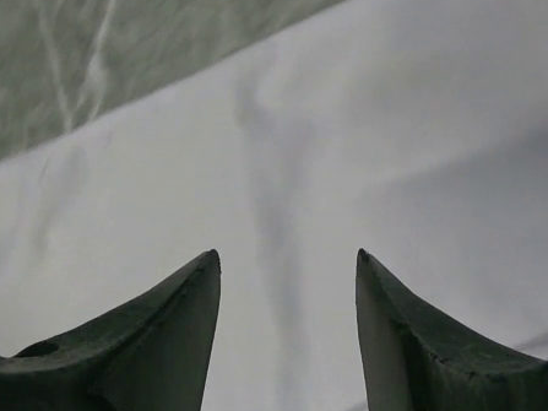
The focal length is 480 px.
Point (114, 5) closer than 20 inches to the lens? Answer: Yes
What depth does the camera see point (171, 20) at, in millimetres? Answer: 231
